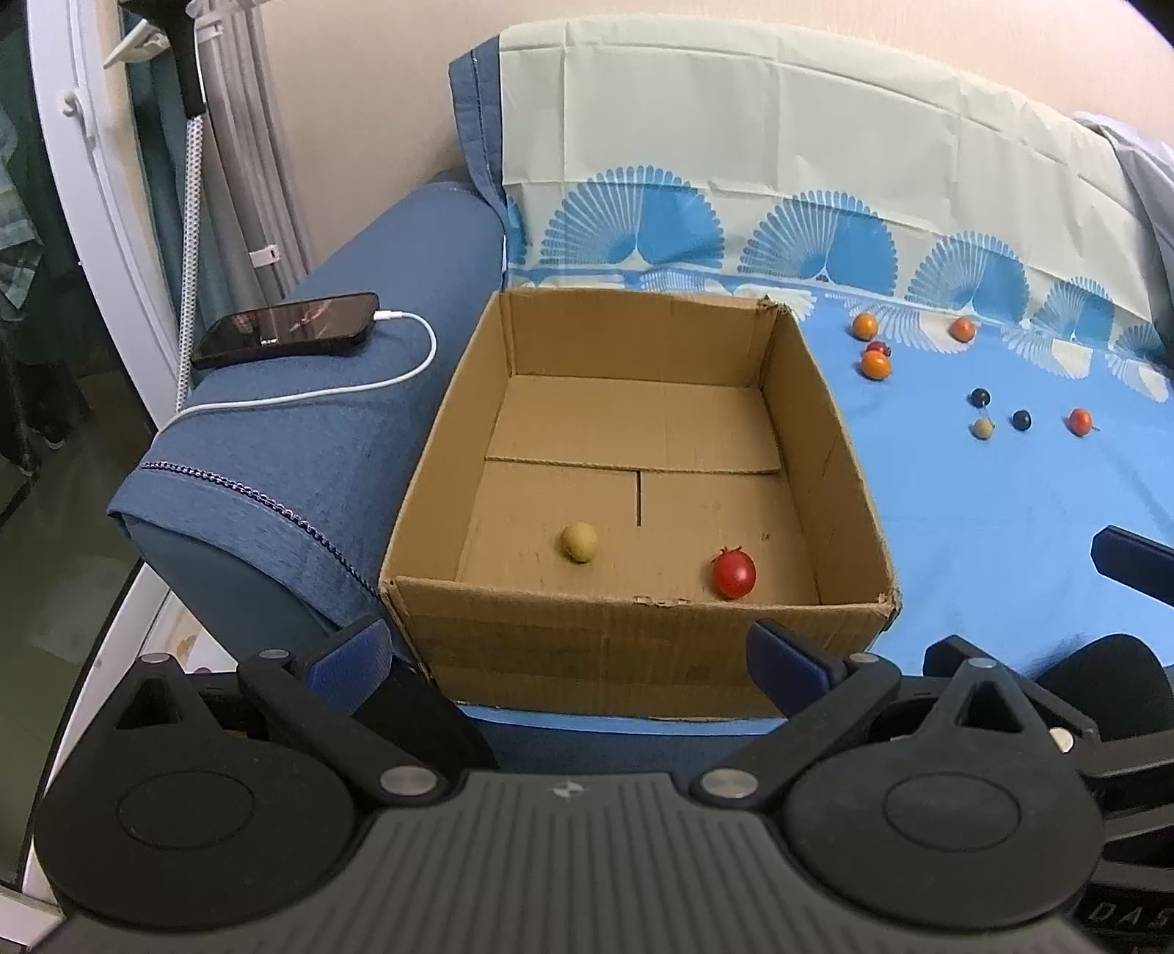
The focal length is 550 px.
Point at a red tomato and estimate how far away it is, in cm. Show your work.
Position in the image: (734, 574)
Endpoints: (709, 574), (757, 574)
Span in the image = 757 - 709 = 48 px
True span ≈ 3.4 cm
Depth = focal length × true span / span in the image = 550 × 3.4 / 48 = 39.0 cm
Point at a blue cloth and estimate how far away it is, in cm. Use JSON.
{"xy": [991, 514], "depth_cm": 44.2}
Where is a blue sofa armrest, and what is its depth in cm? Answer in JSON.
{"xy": [294, 456], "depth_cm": 31.4}
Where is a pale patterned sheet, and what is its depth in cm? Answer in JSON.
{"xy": [771, 169], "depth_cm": 65.5}
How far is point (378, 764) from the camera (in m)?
0.062
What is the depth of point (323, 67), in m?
0.712
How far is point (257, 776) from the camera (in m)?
0.054
